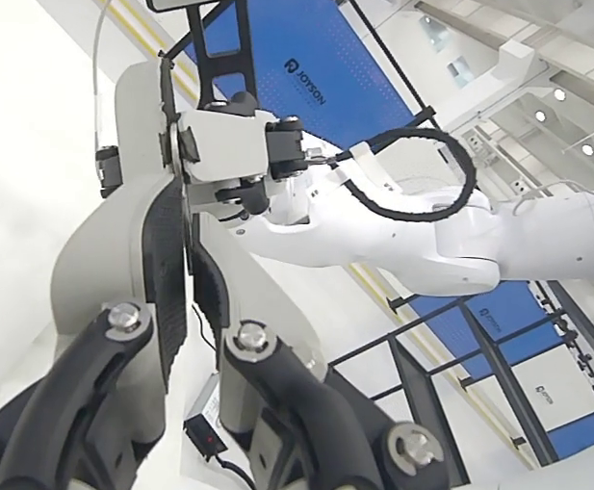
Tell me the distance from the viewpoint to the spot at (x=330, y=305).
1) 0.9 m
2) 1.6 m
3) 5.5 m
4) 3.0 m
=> 4
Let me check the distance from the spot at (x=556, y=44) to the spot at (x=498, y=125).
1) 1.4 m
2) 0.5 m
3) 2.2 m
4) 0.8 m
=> 1
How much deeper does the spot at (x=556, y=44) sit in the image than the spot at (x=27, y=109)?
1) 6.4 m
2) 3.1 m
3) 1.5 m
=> 1
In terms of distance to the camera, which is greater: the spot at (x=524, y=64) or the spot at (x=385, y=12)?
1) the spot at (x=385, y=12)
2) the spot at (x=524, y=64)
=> 1
